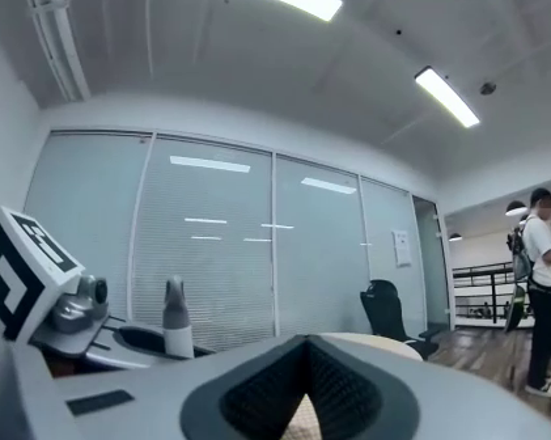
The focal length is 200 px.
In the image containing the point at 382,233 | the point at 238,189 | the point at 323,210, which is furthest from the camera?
the point at 382,233

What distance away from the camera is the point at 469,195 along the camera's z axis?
92.50 inches

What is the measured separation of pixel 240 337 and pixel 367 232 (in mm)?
1644

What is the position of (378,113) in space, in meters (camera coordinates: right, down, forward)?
(1.542, -1.704, 2.629)

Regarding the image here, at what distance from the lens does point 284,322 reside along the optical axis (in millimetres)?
1488

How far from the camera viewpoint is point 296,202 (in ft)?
5.98

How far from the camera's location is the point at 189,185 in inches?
60.56

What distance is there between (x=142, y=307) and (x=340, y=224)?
1.85 meters

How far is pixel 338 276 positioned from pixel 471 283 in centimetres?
307.6

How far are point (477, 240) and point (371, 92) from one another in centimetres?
416.5

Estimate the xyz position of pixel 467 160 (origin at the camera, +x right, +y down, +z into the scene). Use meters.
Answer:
(3.185, -1.107, 2.355)

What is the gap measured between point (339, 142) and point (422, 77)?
3.769ft

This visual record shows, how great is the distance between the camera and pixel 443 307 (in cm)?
236.7

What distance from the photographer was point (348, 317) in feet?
5.53

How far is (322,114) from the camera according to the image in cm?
227.8

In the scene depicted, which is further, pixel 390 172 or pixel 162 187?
pixel 390 172

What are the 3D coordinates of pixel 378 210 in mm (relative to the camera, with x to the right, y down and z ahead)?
(1252, -136, 2198)

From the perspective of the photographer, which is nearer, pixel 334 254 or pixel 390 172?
pixel 334 254

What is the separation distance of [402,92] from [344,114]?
893 mm

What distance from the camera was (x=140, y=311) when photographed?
118.9 cm

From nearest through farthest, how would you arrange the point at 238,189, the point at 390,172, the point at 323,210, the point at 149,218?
the point at 149,218
the point at 238,189
the point at 323,210
the point at 390,172

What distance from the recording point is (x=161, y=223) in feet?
4.59
